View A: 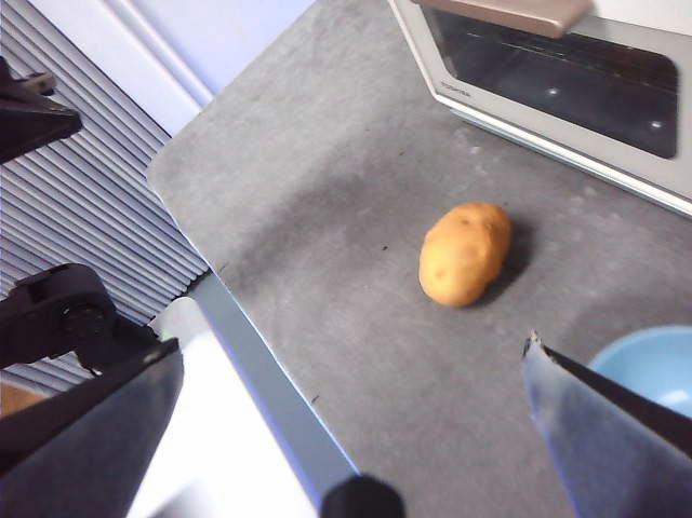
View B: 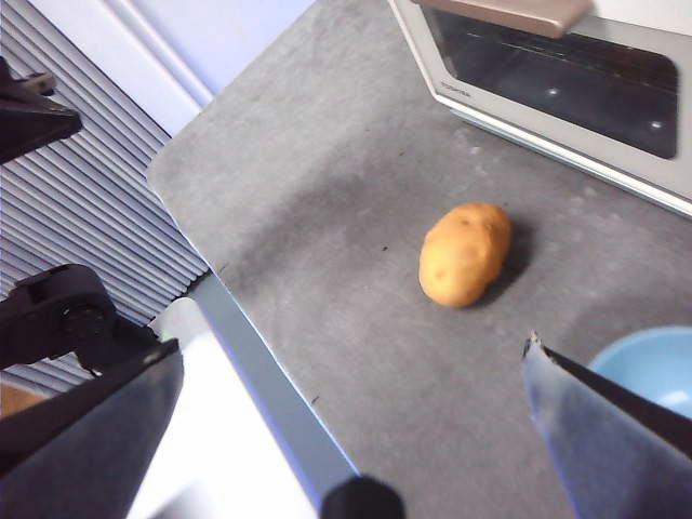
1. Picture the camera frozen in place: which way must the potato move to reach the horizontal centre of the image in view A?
left
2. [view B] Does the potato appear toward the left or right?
right
